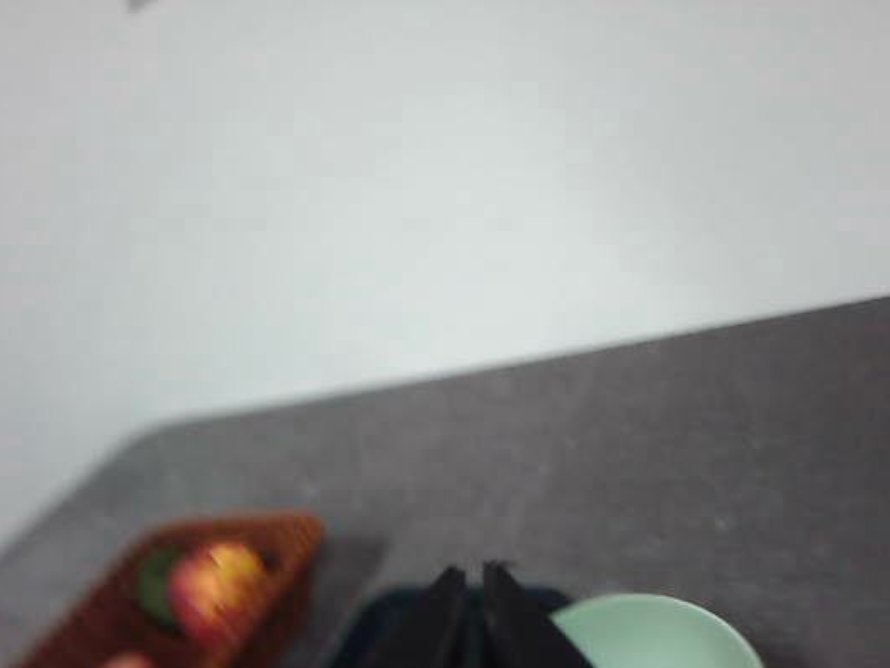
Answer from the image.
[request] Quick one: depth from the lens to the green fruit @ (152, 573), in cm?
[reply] 61
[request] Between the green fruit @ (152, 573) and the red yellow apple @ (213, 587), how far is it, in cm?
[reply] 11
